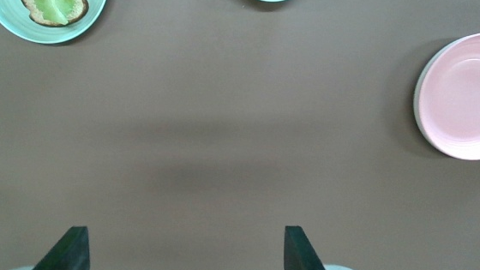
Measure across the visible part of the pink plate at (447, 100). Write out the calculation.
Physical size ≈ 17.1 cm
Opposite edges: (447, 45), (447, 153)
Size in the image = 153 - 45 = 108 px
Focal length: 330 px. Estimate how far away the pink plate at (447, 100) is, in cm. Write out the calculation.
Distance from the camera = focal length * physical size / size in the image = 330 * 17.1 / 108 = 52.3 cm
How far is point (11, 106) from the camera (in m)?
0.552
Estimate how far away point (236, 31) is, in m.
0.525
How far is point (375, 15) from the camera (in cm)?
51.7
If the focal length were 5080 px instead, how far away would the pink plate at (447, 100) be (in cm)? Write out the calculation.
Distance from the camera = focal length * physical size / size in the image = 5080 * 17.1 / 108 = 804.3 cm
